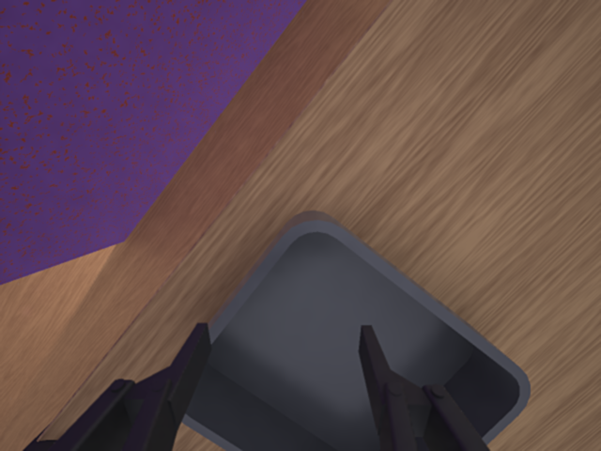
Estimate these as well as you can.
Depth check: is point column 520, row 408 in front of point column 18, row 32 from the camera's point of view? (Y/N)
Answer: Y
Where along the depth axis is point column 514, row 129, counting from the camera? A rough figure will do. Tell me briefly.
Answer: It's 219 mm away.
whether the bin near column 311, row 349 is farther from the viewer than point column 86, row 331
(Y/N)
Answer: N
